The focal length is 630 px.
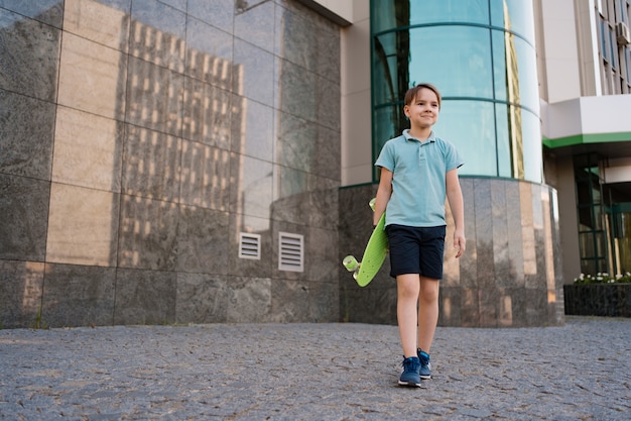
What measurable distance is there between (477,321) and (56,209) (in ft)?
20.4

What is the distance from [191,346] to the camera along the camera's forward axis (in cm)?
546

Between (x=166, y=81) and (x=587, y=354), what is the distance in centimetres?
614

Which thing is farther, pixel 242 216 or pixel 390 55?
pixel 390 55

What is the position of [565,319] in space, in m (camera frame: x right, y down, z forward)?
(5.19, 2.25, 12.95)

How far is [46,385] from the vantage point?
336cm

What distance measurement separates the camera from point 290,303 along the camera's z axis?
991 centimetres

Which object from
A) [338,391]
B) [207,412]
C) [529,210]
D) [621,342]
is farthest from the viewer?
[529,210]

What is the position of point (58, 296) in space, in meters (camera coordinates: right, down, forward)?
(-2.88, 0.96, 7.02)

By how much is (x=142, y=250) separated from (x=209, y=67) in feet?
9.62

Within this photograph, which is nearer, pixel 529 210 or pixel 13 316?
pixel 13 316

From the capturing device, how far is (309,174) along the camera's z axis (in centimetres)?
1068

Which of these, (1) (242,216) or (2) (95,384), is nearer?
(2) (95,384)

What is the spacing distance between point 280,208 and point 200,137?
1.87m

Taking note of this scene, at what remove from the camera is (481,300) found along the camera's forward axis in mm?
9688

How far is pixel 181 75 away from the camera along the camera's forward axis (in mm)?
8703

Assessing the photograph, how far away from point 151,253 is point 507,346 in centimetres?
449

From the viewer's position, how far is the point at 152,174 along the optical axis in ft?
26.8

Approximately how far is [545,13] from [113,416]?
20.1 meters

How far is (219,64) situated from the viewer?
30.5 feet

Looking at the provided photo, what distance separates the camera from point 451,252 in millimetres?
9719

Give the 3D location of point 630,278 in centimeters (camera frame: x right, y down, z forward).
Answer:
(753, 161, 1495)

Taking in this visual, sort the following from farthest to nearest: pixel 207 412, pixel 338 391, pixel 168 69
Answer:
pixel 168 69 > pixel 338 391 > pixel 207 412
